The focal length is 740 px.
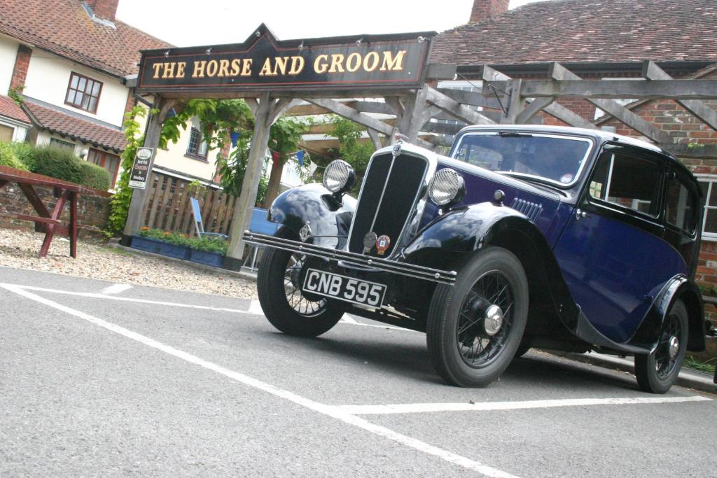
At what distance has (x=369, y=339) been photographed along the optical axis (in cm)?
670

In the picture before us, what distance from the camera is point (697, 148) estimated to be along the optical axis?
33.7ft

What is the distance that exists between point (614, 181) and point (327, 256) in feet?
8.21

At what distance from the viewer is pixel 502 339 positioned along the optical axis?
491 cm

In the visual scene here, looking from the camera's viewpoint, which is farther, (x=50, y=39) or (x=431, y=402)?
(x=50, y=39)

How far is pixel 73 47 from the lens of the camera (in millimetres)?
31672

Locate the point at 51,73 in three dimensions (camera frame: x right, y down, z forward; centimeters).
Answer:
(-1291, -698, 3111)

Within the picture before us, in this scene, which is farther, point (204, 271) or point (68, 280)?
point (204, 271)

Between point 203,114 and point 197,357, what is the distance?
436 inches

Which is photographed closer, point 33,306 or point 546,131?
point 33,306

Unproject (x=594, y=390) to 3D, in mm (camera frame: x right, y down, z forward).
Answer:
(1922, 1230, 6020)

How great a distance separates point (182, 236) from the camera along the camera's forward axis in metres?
13.0

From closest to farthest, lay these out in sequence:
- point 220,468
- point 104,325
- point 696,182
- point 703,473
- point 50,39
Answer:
point 220,468 < point 703,473 < point 104,325 < point 696,182 < point 50,39

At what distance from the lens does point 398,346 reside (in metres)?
6.59

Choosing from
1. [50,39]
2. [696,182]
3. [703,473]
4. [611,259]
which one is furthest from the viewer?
[50,39]

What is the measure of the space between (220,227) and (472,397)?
37.3ft

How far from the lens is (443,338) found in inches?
176

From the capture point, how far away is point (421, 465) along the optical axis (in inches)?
108

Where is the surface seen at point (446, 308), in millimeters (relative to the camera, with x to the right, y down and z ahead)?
(530, 422, 4461)

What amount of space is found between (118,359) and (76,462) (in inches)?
61.4

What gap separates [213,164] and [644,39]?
83.3 ft

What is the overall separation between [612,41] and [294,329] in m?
13.0

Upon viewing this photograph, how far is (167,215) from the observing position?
14.6 meters
